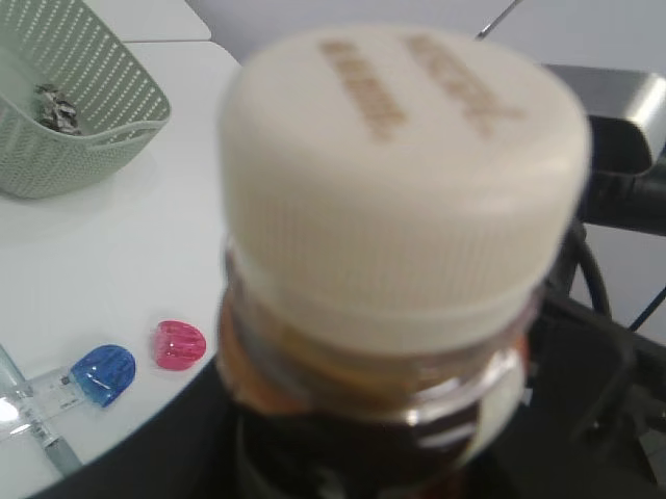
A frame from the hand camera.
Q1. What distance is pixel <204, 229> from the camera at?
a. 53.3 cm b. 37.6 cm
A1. a

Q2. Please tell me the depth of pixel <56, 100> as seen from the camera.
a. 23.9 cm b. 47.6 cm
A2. b

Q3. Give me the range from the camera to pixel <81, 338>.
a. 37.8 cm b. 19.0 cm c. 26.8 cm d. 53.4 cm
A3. a

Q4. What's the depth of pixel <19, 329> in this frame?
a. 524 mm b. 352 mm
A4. b

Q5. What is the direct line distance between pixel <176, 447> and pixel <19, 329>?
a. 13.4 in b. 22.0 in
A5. a

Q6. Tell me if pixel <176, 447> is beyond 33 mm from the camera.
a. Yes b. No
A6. a

